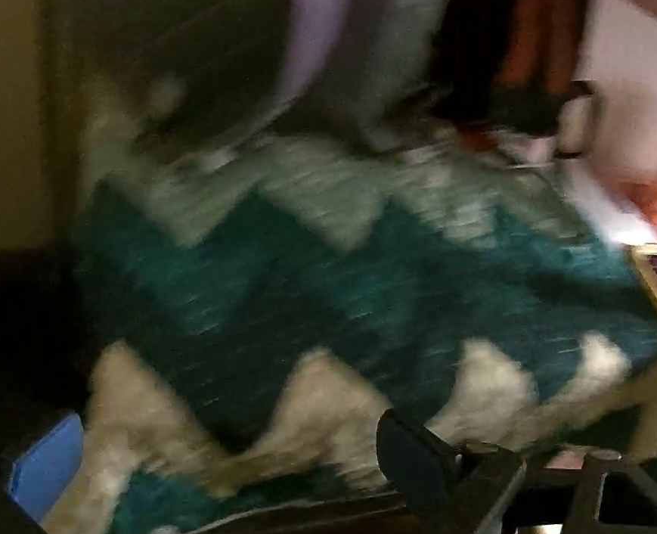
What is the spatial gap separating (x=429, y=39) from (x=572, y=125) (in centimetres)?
30.8

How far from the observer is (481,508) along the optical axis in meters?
0.078

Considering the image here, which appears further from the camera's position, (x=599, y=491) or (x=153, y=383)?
(x=153, y=383)

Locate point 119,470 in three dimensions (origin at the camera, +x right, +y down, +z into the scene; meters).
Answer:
(-0.137, 0.138, 0.345)

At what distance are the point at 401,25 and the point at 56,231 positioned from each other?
0.556 m

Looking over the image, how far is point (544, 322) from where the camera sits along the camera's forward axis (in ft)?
1.657

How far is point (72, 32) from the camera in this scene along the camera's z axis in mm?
544

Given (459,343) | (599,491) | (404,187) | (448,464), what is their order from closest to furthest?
(599,491) < (448,464) < (459,343) < (404,187)

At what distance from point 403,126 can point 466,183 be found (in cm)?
9.8

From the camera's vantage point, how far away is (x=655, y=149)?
1058mm

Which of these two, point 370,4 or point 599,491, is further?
point 370,4

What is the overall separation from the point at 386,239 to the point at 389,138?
0.158 metres

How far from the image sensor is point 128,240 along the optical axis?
1.462 ft

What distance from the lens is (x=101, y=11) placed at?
0.501 meters

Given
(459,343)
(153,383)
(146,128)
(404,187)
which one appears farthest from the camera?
(404,187)

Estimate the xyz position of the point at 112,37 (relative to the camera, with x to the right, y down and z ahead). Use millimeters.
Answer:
(-209, -233, 507)

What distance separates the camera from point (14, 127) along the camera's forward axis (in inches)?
24.48

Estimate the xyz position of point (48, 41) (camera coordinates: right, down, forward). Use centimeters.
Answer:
(-30.7, -26.0, 54.9)

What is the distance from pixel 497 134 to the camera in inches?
28.38

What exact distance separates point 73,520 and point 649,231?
98.6 cm

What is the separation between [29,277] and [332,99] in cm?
57.6

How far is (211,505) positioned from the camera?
1.474 feet

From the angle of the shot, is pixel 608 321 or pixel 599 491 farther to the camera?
pixel 608 321
